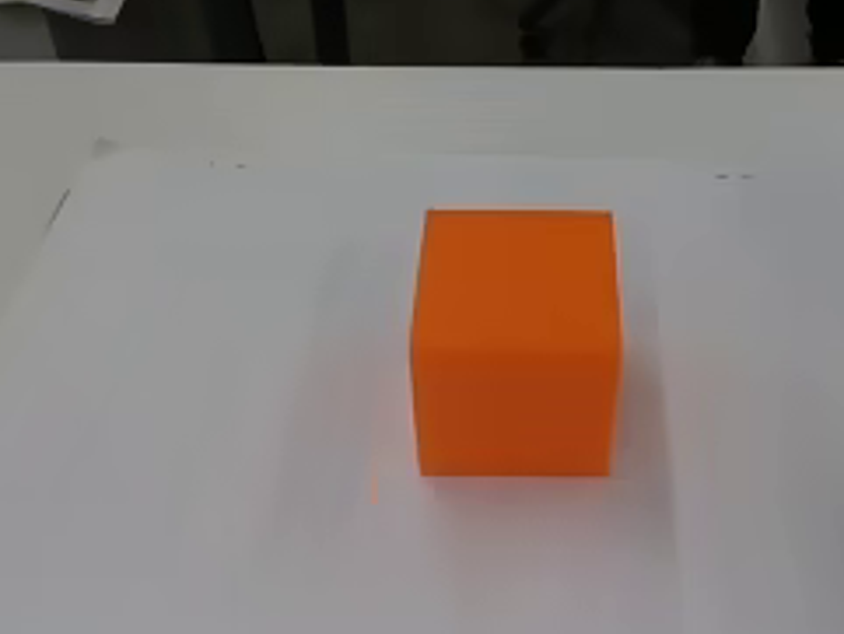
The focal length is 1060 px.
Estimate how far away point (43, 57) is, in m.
1.540
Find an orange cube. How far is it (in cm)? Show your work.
Location: (516, 345)
Edges: (411, 343), (621, 343)
Span in the image = 621 - 411 = 210 px
Physical span ≈ 5.0 cm
Depth = focal length * physical span / span in the image = 1060 * 5.0 / 210 = 25.2 cm
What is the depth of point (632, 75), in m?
0.711
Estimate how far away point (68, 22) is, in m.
1.513
